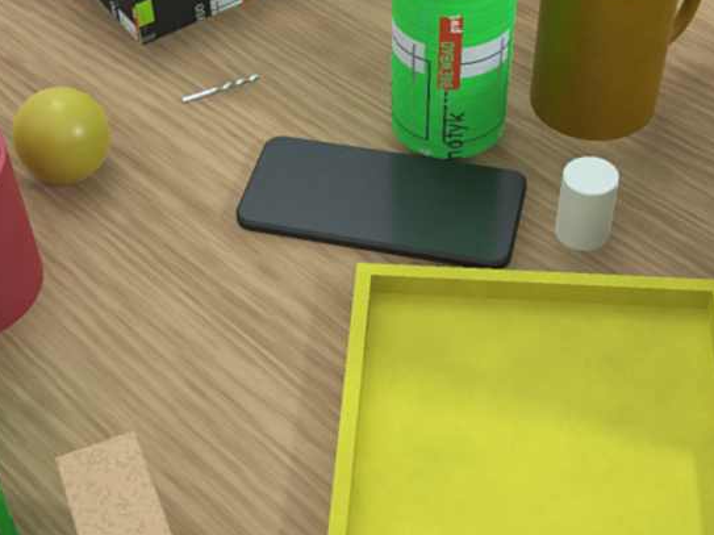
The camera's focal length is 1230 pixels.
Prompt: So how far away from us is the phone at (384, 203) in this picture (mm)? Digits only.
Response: 707

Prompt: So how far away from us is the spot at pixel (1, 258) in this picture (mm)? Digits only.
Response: 631

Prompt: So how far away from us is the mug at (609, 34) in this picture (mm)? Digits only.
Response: 691

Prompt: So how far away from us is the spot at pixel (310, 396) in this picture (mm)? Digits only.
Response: 627

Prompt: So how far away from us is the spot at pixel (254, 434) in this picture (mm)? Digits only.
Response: 612

